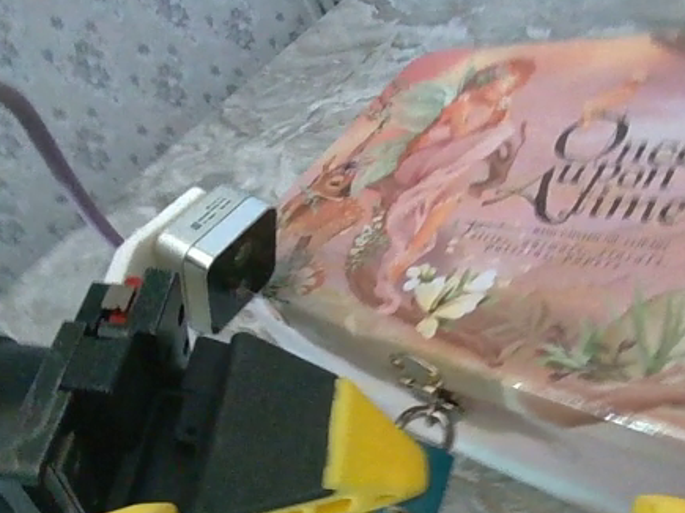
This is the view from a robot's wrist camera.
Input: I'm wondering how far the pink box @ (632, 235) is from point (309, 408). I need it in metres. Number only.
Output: 0.111
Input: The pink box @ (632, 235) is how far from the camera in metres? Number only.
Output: 0.184
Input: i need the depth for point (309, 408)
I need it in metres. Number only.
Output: 0.172
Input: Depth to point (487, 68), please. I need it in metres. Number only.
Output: 0.300
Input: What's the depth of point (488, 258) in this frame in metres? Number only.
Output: 0.206
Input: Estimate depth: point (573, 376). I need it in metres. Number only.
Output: 0.158
